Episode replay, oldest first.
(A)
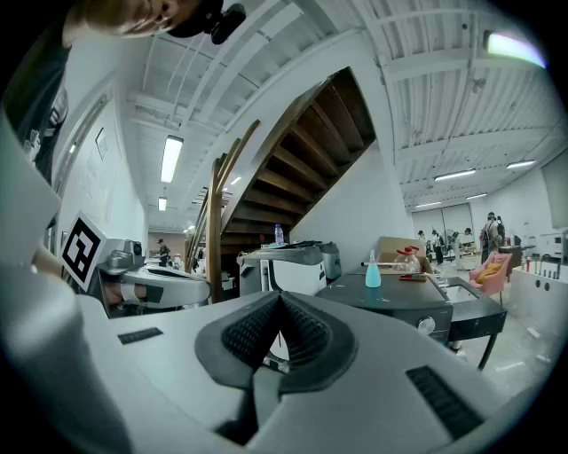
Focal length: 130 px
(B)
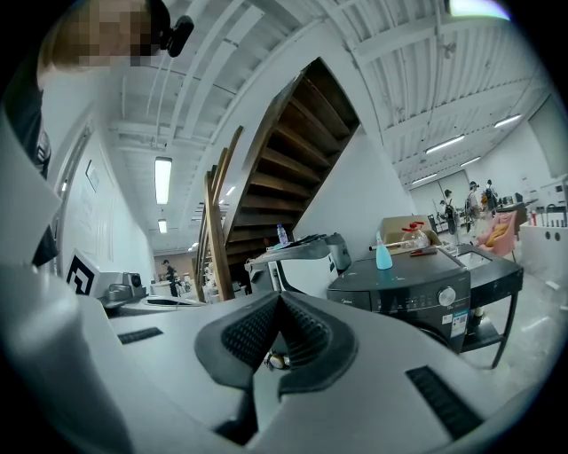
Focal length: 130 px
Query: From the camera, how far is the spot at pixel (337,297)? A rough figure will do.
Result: 55 cm
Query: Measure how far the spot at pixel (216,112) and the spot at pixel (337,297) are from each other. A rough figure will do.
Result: 200 cm
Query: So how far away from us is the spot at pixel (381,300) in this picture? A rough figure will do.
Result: 41 cm
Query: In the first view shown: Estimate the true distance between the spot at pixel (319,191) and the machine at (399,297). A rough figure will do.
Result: 191 cm
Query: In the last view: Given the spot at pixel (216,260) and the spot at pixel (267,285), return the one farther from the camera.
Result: the spot at pixel (216,260)
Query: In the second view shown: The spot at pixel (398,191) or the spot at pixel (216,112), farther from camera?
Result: the spot at pixel (398,191)
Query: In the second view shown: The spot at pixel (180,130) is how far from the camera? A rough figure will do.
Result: 97 cm
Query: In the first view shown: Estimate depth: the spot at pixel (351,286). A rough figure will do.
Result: 68 cm
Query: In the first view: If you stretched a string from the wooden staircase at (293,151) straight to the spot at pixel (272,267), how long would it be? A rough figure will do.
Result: 123 cm
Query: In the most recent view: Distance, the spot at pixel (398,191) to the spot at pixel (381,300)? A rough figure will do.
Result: 179 cm
